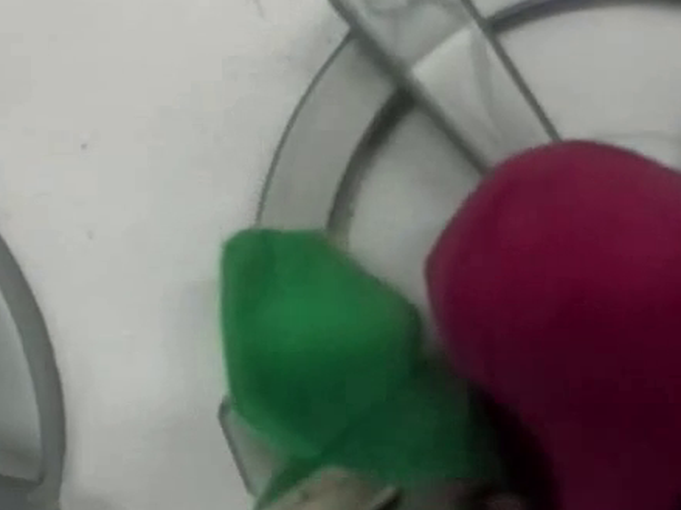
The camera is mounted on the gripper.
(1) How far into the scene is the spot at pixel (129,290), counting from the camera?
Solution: 215 millimetres
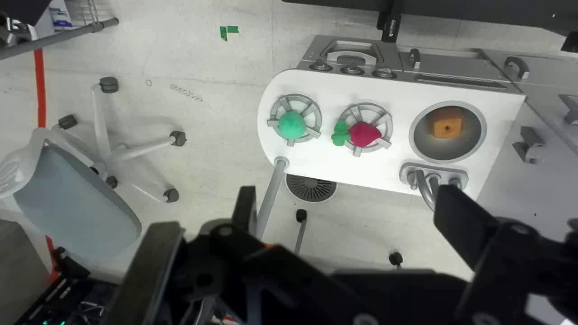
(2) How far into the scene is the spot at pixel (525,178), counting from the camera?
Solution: 672 millimetres
